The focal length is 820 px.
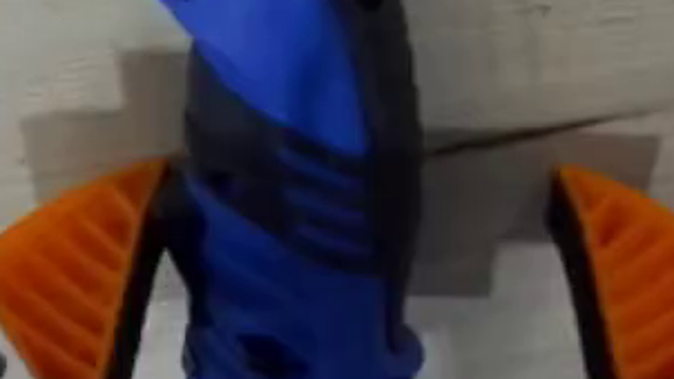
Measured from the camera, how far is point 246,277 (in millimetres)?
171

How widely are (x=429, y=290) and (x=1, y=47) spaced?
11.8 cm

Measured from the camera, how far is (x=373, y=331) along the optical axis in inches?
6.60

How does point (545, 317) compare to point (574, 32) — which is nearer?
point (574, 32)

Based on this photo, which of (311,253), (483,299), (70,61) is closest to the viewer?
(311,253)

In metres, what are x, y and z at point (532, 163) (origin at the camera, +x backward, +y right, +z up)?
(-0.191, 0.046, 0.006)

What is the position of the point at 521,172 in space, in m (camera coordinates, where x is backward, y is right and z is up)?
(-0.192, 0.043, 0.004)

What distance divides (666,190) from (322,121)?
9.2 cm

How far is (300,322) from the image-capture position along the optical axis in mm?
163

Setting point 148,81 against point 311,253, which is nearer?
point 311,253

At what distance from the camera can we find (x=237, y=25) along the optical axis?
0.164 meters

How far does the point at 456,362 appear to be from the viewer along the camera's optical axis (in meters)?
0.226

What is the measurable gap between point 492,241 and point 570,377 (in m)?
0.054

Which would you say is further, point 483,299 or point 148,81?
point 483,299

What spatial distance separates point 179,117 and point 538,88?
0.265 ft

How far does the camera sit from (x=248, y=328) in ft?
0.574

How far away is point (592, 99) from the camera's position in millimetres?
182

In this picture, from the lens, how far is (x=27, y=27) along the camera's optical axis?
173mm

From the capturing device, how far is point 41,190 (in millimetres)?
194

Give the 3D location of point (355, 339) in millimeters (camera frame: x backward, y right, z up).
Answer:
(-168, 4, -31)

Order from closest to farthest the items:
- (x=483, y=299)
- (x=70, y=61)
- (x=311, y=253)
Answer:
(x=311, y=253) → (x=70, y=61) → (x=483, y=299)

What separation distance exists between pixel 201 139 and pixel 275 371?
0.174 ft

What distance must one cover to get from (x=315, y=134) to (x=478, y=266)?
7.9 cm
